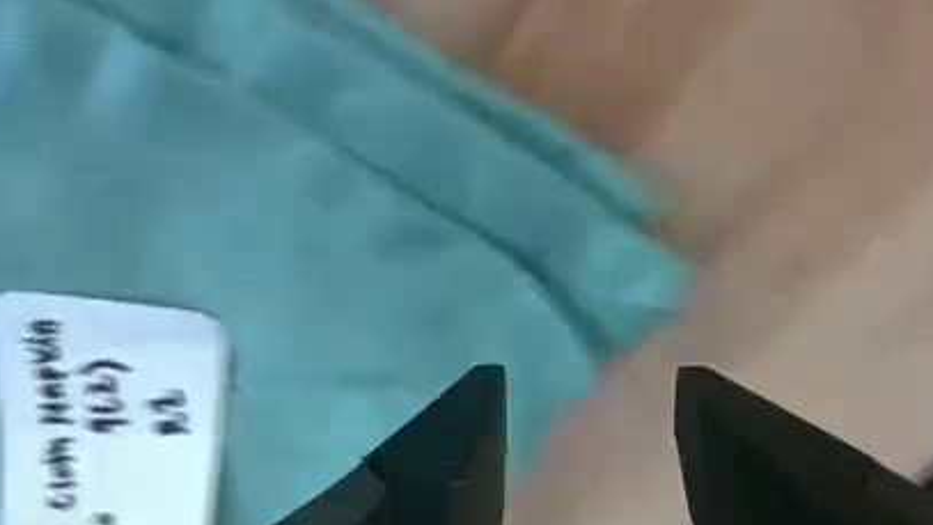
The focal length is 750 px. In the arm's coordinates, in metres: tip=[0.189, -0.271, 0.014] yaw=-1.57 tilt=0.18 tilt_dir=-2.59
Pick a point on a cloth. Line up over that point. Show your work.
Cloth: pixel (108, 113)
Spot straight below the gripper: (567, 324)
Error right in the picture ≈ -0.066 m
Error up in the picture ≈ 0.039 m
Picture right, in the arm's axes = (cos(yaw), sin(yaw)) = (cos(-1.57), sin(-1.57)) = (0.001, -1.000)
Picture up, in the arm's axes = (-sin(yaw), cos(yaw)) = (1.000, 0.001)
Move = error right × picture right + error up × picture up = -0.066 × (0.001, -1.000) + 0.039 × (1.000, 0.001) = (0.039, 0.066) m
Target = tip + move = (0.189, -0.271) + (0.039, 0.066) = (0.228, -0.205) m
Distance to move = √(0.039² + 0.066²) = 0.077 m
Lined up to begin with (within 0.02 m)? 0.077 ≥ 0.02, so no
